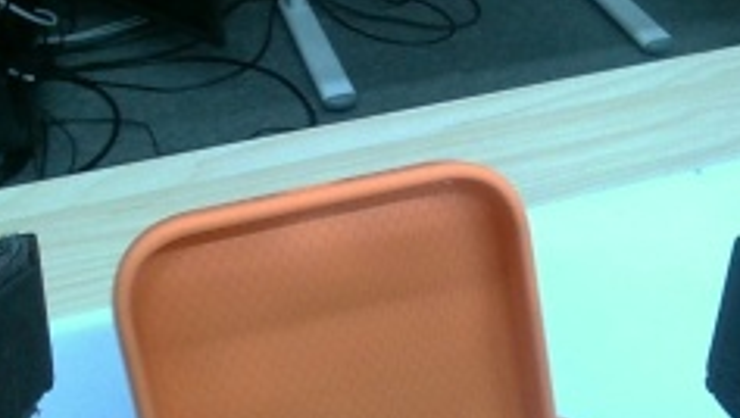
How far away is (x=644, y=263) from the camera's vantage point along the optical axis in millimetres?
268

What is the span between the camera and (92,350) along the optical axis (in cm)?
24.4

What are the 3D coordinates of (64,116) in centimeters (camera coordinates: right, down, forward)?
(-62.1, -18.7, 133.0)

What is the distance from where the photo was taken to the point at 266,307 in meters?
0.132

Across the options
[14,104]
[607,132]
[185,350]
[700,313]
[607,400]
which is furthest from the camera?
[14,104]

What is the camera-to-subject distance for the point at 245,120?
1.352m

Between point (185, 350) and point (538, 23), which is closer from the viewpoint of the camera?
point (185, 350)

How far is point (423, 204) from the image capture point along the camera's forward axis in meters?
0.135

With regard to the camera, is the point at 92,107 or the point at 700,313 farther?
the point at 92,107

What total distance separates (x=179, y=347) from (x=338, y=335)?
0.031 meters

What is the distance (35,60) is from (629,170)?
1.239 meters

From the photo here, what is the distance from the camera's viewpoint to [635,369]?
0.236 m

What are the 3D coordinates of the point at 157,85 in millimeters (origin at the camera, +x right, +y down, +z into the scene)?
(-450, -261, 1405)

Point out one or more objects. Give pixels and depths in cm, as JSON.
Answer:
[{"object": "wooden strip", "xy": [629, 129], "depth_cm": 35.7}, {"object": "orange phone case", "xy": [345, 372], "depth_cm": 13.7}]

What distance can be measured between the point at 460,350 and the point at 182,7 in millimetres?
1249

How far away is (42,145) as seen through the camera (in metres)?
1.277

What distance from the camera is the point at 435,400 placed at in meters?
0.140

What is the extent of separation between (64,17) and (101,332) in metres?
1.455
